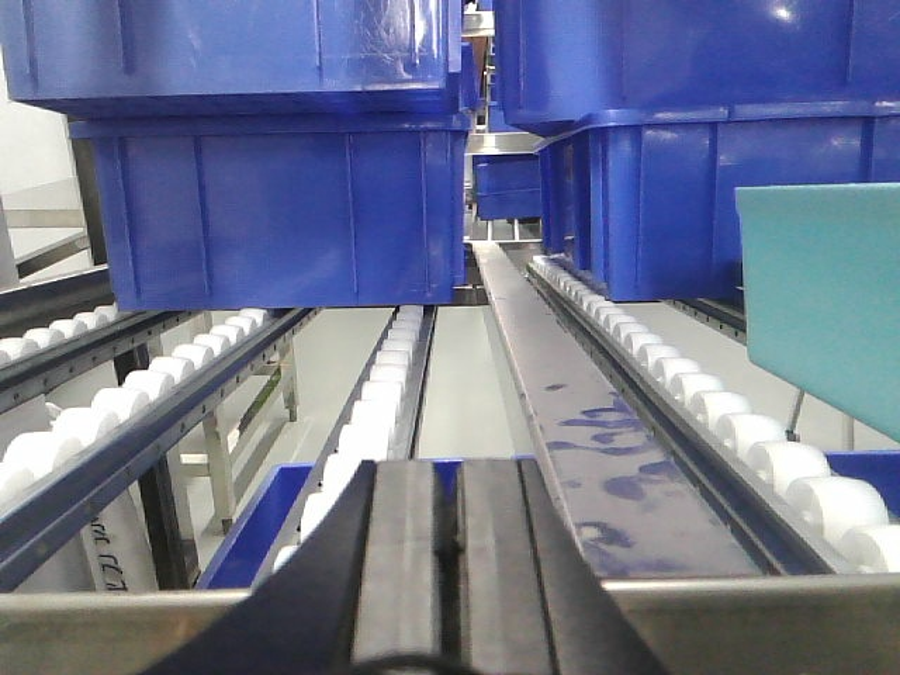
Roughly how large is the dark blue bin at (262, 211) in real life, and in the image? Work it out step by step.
Physical size ≈ 32.3 cm
Edge pixels: (105, 215), (462, 208)
Size in the image = √((462 − 105)² + (215 − 208)²) = 357 px
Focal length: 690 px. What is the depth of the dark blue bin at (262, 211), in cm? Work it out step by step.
Depth = focal length × physical size / size in the image = 690 × 32.3 / 357 = 62.4 cm
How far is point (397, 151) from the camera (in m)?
0.616
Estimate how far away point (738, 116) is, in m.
0.584
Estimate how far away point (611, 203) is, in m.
0.620
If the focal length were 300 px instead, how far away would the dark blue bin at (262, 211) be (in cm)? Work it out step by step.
Depth = focal length × physical size / size in the image = 300 × 32.3 / 357 = 27.1 cm
